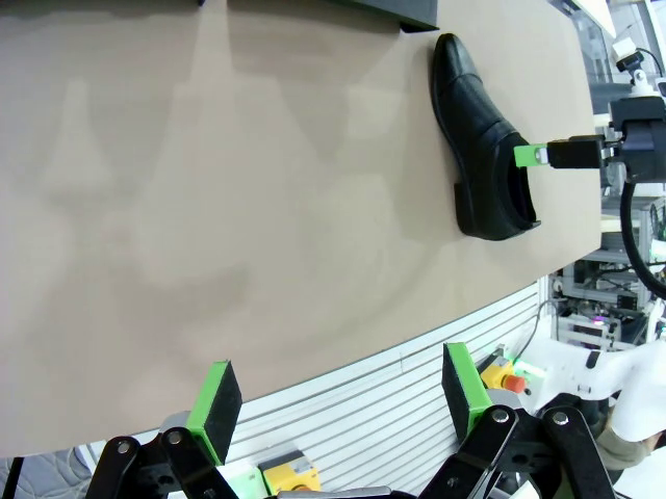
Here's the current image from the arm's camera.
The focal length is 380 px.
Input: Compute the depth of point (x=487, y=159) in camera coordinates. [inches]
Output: 15.8 inches.
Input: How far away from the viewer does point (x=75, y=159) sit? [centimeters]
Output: 24.9 centimeters.
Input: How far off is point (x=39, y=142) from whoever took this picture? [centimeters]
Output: 22.9 centimeters.
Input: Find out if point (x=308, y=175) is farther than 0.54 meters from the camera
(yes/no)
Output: No.
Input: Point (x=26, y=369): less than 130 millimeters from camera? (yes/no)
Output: No.
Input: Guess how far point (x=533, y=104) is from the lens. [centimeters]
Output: 57.4 centimeters.
